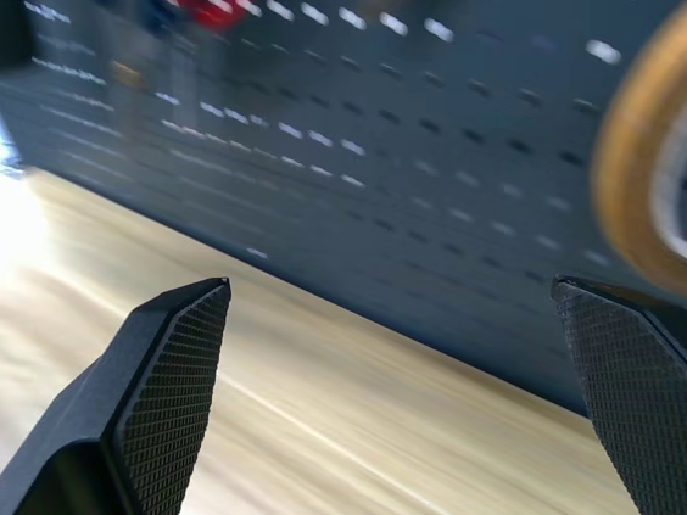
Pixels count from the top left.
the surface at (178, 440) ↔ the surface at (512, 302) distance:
0.248 m
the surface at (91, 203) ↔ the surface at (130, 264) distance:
0.127 m
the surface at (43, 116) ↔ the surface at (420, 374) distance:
0.449 m
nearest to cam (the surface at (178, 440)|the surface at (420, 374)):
the surface at (178, 440)
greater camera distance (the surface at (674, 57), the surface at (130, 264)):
the surface at (130, 264)
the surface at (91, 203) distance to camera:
0.489 m
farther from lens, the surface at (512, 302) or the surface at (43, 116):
the surface at (43, 116)
